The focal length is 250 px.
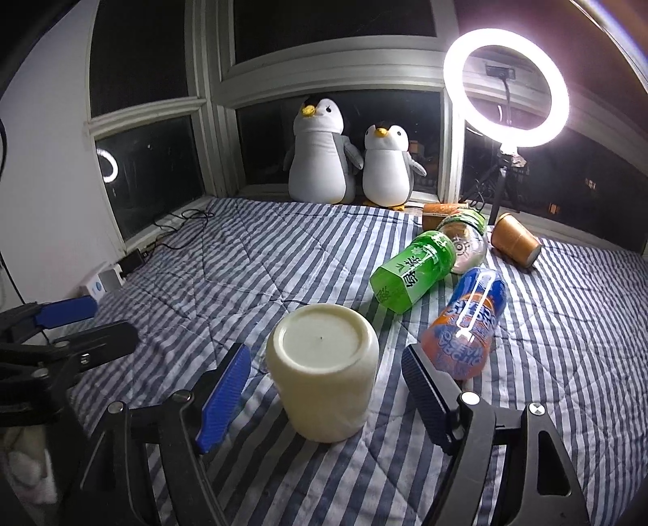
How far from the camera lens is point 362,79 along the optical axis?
46.4cm

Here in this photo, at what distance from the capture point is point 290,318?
0.534 ft

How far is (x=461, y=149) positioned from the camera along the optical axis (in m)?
0.488

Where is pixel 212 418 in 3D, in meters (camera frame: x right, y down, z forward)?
(-0.039, 0.047, 0.069)

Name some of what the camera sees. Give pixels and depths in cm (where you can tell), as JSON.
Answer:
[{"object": "cream cup", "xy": [324, 376], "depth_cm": 12.6}, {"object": "clear jar", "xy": [465, 238]}, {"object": "green bottle", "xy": [413, 270], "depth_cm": 26.8}, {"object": "ring light", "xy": [506, 92]}, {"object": "striped bed cover", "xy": [525, 363], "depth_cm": 20.1}]

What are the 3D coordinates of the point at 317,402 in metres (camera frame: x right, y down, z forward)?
(-0.005, 0.072, 0.135)

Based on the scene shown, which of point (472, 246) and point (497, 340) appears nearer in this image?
point (497, 340)

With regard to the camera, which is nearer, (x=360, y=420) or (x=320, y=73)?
(x=360, y=420)

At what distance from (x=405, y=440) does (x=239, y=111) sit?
937 millimetres

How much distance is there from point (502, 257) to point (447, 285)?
0.541ft

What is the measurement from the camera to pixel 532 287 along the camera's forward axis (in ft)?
0.975

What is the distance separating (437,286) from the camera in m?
0.325

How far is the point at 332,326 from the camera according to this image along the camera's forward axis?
0.156m

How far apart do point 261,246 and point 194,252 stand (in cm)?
14.9

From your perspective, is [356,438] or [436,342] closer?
[356,438]

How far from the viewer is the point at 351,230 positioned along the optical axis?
1.558 ft

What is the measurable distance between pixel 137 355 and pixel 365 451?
0.978ft

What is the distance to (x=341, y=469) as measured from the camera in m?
0.153
